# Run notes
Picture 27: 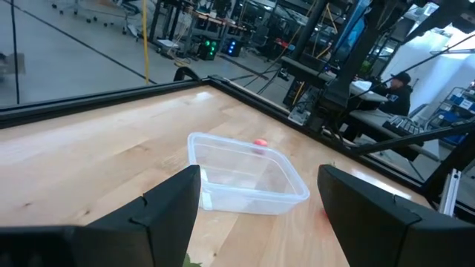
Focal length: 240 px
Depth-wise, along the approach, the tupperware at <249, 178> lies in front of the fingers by twenty-seven centimetres.
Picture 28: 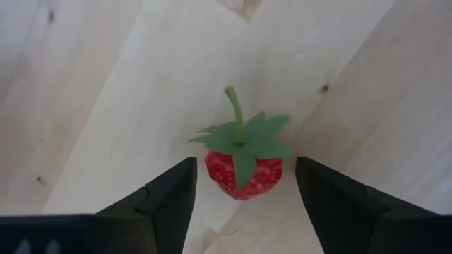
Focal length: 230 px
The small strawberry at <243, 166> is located one centimetre from the end effector's fingertips.
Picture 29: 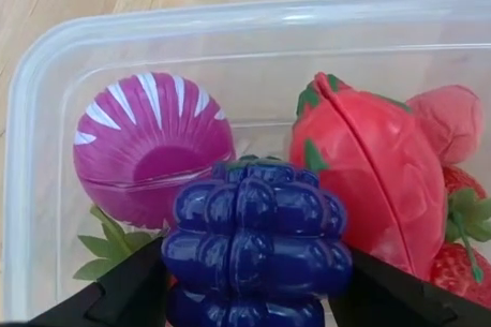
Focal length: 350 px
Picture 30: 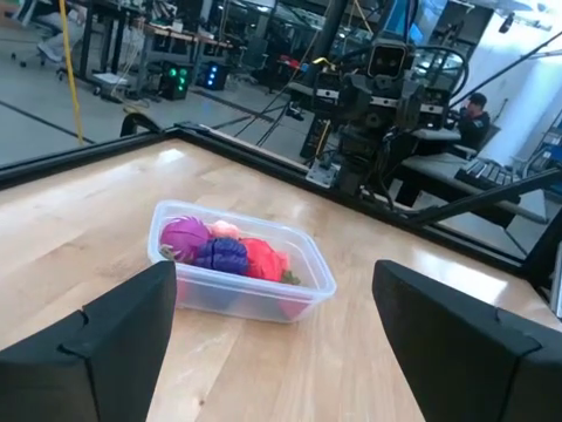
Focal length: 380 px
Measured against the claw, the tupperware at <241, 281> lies left.
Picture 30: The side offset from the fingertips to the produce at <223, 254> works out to three centimetres to the left.
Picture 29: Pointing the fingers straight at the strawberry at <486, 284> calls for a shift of eight centimetres to the right and one centimetre down.
